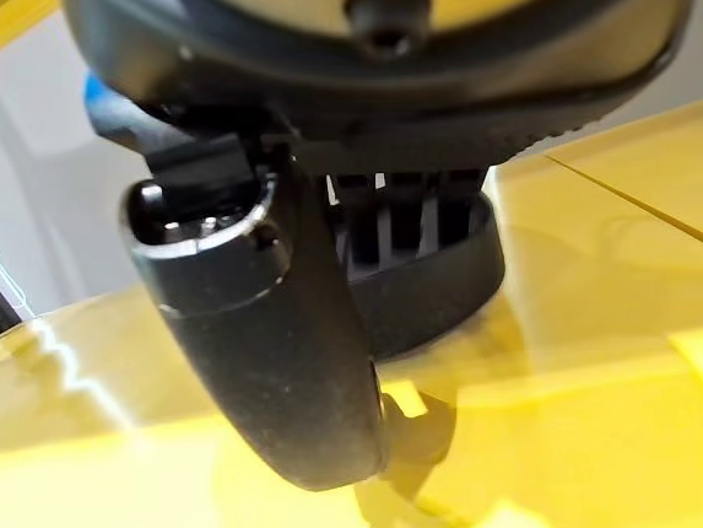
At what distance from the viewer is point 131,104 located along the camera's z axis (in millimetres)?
55

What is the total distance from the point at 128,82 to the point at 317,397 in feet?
0.196

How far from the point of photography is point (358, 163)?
0.071 meters

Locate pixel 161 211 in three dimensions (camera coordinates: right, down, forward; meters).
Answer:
(-0.031, -0.008, 0.062)

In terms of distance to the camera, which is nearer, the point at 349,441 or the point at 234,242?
the point at 234,242

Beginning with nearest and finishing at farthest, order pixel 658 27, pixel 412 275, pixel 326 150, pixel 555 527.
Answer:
pixel 658 27 → pixel 326 150 → pixel 555 527 → pixel 412 275

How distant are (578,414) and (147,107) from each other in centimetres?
14.0

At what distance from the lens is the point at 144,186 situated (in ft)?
0.202

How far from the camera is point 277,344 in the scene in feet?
0.214

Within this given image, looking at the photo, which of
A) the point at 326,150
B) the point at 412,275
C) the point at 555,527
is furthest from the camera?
the point at 412,275

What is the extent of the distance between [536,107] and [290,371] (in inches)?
2.28

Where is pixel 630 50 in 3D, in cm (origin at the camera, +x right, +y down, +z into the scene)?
(3.2, -2.5, 4.2)

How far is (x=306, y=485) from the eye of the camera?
8.6 centimetres

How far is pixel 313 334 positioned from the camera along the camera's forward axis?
6.8 cm

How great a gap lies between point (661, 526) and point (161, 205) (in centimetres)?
13.3

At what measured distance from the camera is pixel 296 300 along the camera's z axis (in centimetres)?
6.4

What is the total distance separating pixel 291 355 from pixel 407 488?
0.074m

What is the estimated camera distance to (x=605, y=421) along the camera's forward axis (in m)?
0.113

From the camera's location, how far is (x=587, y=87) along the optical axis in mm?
45

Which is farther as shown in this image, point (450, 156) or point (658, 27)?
point (450, 156)

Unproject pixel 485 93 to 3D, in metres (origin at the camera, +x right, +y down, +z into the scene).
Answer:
(0.018, -0.022, 0.048)

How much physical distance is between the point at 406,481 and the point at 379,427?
0.041m

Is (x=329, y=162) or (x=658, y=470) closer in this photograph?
(x=329, y=162)
